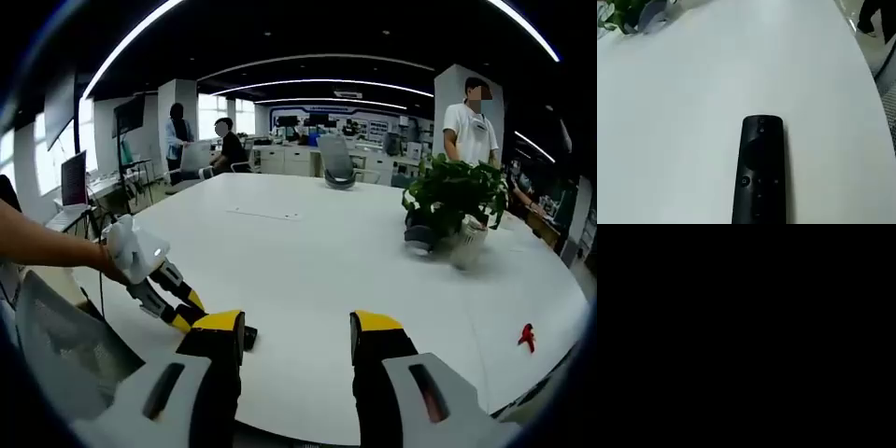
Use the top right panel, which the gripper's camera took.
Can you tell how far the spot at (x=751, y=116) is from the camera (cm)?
15.7

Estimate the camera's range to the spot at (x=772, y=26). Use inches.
12.9

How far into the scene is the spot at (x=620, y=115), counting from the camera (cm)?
24.3

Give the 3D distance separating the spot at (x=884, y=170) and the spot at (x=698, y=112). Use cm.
20.6

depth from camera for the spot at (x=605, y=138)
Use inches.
8.7

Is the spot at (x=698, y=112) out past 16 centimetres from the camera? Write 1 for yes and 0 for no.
1

